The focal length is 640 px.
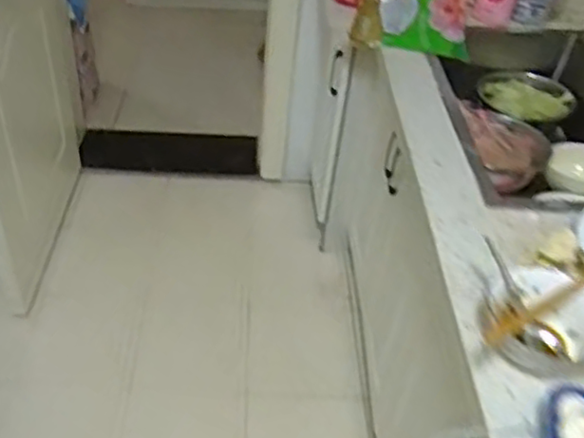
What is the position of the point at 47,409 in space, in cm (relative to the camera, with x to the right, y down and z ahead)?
(-61.7, 48.4, 156.1)

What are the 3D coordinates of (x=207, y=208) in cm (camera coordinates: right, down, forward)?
(-30.0, -3.7, 222.8)

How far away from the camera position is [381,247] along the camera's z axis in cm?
155.1

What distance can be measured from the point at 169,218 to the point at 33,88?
68.6cm

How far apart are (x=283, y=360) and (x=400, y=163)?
0.71 metres

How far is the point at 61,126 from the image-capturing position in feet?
6.78

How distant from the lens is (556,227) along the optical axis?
98.9cm

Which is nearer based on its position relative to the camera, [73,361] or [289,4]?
[73,361]

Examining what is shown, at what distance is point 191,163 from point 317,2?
77.9 centimetres

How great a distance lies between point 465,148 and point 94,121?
5.664 feet

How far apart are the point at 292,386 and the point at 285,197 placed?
737 millimetres

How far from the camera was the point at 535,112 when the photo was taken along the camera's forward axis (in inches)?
59.09

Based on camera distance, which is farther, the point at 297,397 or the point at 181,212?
the point at 181,212

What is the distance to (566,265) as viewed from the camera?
0.93 metres

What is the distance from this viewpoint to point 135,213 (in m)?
2.17

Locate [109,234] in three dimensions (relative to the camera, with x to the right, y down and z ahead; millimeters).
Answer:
(-609, 51, 2079)

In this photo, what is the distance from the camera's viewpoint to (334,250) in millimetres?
2060

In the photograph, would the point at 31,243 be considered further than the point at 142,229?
No

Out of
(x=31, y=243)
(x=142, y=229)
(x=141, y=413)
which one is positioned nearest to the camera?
(x=141, y=413)

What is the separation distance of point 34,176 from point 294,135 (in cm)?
88.0

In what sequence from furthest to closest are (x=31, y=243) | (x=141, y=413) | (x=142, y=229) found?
(x=142, y=229)
(x=31, y=243)
(x=141, y=413)

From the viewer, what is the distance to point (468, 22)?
5.082ft

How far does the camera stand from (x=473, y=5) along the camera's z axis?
1623 millimetres
